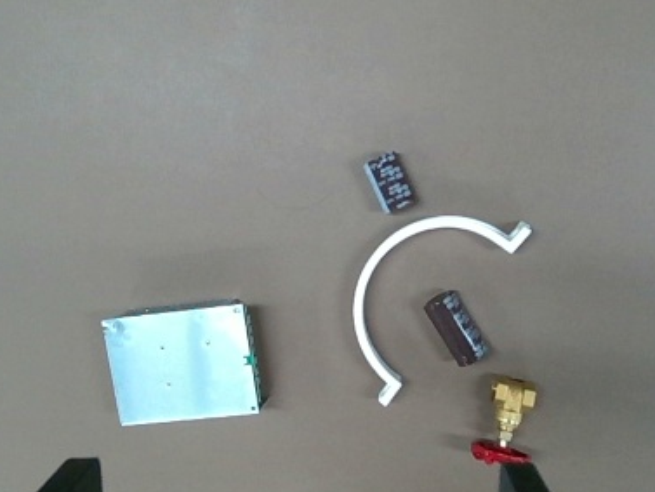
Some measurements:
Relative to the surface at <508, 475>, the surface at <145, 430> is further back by 507 mm.
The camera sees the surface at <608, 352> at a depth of 584 mm.
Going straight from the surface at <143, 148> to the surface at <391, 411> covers 329 mm.
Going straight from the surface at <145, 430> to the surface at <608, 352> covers 434 mm.
